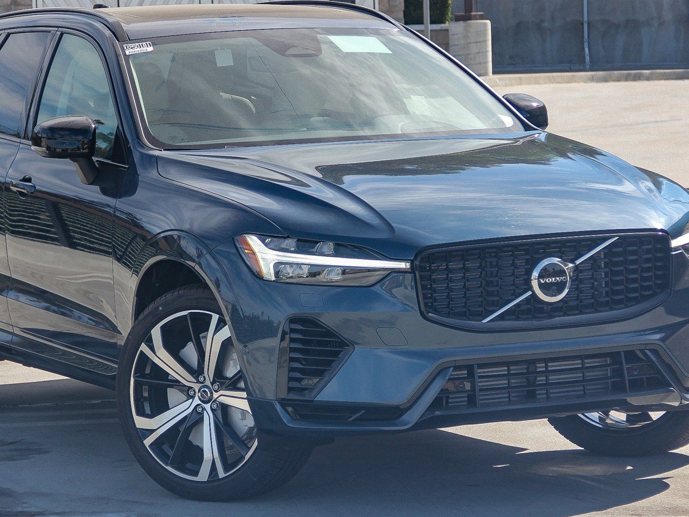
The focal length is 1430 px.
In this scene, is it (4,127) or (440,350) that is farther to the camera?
(4,127)

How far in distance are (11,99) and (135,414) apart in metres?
1.91

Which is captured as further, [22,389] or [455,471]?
[22,389]

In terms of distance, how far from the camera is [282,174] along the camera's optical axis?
4936mm

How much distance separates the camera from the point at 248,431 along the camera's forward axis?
4.84 metres

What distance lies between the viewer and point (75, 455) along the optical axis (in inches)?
232

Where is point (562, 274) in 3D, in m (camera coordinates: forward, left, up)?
(4.61, -0.70, -0.05)

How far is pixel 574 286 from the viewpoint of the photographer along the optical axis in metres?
4.66

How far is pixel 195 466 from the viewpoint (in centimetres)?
503

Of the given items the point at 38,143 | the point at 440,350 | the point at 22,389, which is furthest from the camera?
the point at 22,389

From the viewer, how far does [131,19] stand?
605 centimetres

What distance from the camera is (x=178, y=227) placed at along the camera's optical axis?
4.90 meters

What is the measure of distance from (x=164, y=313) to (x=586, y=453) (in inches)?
73.5

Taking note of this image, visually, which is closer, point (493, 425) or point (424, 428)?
point (424, 428)

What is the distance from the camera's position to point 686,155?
57.8 feet

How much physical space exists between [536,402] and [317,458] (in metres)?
1.35

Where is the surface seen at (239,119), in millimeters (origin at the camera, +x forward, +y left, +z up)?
(5625, 415, 547)

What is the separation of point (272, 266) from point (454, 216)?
613mm

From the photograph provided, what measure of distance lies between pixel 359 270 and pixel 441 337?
33cm

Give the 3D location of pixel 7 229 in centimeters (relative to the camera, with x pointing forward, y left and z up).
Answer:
(602, 143, 12)

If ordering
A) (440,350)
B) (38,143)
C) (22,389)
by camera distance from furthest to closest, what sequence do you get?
(22,389)
(38,143)
(440,350)

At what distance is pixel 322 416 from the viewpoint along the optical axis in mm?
4565

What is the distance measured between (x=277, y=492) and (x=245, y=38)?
6.44ft
